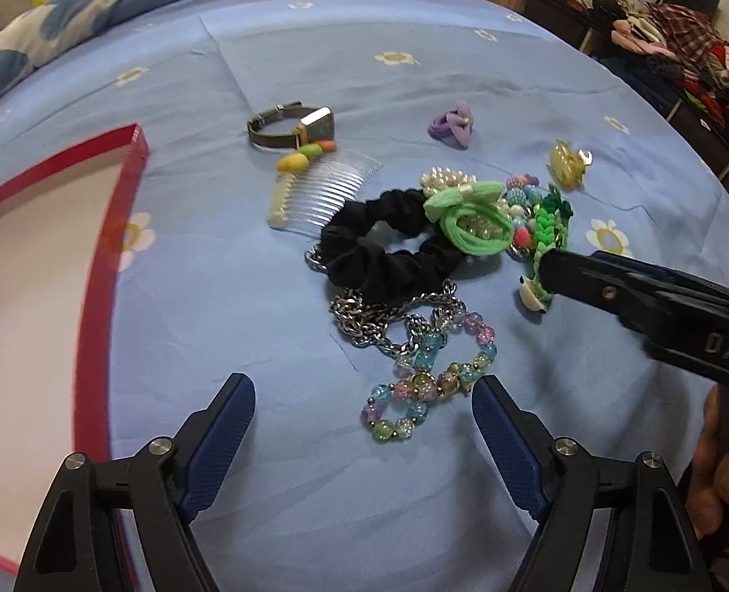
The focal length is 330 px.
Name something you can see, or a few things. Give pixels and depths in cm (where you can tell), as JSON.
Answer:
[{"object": "red-rimmed tray", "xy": [114, 237], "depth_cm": 14.5}, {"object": "light green hair tie", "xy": [476, 221]}, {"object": "silver chain", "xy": [379, 313]}, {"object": "pearl band", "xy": [445, 179]}, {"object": "pastel bead bracelet", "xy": [427, 377]}, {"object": "black scrunchie", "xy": [379, 255], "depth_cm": 14.4}]

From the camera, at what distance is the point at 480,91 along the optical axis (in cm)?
29.5

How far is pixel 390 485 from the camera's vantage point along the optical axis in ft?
0.370

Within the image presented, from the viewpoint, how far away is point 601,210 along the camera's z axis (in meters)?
0.213

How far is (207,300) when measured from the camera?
148 mm

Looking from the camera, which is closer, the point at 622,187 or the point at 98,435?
the point at 98,435

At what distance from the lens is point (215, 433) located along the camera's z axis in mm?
81

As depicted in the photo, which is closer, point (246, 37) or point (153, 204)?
point (153, 204)

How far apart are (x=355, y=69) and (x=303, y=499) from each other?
0.359 metres

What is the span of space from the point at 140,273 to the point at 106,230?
3.1 centimetres

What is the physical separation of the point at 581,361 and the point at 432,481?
10.1 centimetres

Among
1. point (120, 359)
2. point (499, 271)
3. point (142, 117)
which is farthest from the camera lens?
point (142, 117)

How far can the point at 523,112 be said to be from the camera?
0.286 metres

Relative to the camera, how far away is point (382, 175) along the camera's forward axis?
0.671 feet

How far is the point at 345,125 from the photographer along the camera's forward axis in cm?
23.2

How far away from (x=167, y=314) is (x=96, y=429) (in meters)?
0.067

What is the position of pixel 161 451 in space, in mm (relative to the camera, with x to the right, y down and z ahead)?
(-52, 41, 68)

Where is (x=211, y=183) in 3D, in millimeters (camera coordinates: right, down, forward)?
(-98, -72, 189)
